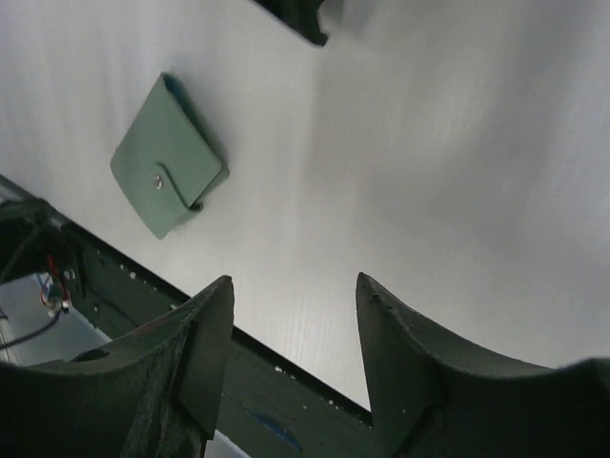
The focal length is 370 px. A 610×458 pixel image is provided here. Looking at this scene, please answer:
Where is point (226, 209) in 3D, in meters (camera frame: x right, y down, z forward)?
(-0.054, -0.016, 0.257)

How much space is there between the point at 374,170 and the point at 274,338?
14.8 cm

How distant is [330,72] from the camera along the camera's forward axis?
0.596 feet

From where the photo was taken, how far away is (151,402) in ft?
0.210

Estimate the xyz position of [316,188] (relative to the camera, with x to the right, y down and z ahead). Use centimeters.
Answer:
(0.7, -2.4, 20.8)

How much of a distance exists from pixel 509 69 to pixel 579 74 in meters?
0.022

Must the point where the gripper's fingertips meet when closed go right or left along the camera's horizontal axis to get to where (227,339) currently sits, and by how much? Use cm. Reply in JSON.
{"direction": "left", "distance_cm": 2.3}

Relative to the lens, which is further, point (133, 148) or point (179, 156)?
point (133, 148)

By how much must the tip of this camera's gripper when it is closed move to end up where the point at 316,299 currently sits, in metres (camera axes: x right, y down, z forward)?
(0.011, 0.022, 0.085)

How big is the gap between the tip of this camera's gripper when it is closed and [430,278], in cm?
7.4

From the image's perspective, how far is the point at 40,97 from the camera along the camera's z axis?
37.0 cm

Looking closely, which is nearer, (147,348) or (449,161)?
(147,348)

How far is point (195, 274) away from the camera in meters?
0.304

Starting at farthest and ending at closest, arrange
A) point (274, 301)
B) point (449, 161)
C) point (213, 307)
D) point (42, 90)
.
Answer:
point (42, 90), point (274, 301), point (449, 161), point (213, 307)

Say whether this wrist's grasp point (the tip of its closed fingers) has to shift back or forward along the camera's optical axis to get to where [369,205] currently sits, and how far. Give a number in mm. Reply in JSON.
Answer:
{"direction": "forward", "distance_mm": 43}

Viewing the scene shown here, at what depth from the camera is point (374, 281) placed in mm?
136

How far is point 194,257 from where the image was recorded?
0.972 feet

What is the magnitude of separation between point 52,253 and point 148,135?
29.5 cm

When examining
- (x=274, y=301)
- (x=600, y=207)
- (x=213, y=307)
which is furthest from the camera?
(x=274, y=301)

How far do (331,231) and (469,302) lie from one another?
0.262 feet

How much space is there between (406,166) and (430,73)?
0.041m

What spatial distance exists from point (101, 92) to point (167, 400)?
308 mm

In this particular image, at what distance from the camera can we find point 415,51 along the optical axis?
15.7 centimetres

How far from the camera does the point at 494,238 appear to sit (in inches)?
6.34

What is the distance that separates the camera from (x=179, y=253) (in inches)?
12.11

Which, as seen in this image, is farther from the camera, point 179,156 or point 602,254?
point 179,156

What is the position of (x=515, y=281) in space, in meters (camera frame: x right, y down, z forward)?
(0.091, 0.021, 0.161)
